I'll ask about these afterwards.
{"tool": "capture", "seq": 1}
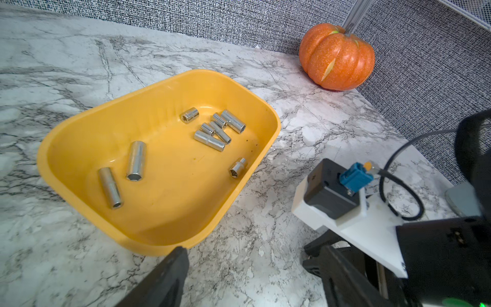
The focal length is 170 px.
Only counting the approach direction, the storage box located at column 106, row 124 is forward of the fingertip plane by 11.1 centimetres.
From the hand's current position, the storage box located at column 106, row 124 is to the left.
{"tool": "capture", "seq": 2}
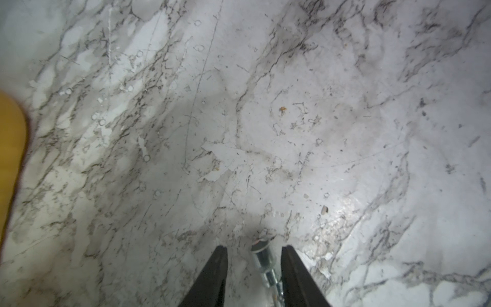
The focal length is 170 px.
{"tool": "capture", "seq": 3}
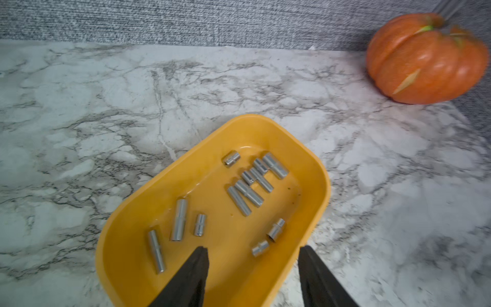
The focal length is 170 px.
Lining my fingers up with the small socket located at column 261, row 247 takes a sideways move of 1.3 centimetres right.
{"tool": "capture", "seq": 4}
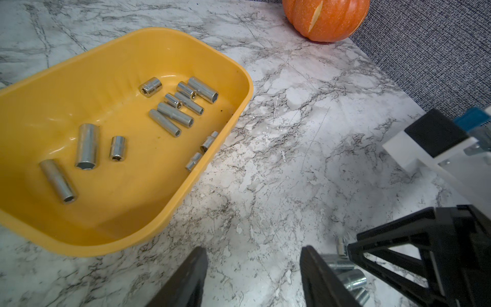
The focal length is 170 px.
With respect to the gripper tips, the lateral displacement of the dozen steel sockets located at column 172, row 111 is 10.1 centimetres left.
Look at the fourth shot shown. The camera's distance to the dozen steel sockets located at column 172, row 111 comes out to 22.2 centimetres.
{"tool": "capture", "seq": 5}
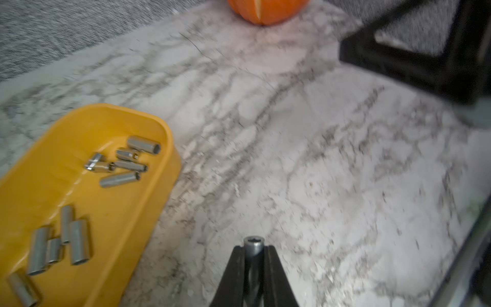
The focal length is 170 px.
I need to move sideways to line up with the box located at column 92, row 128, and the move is 22.3 centimetres left.
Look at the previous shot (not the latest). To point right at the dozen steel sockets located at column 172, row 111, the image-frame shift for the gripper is up.
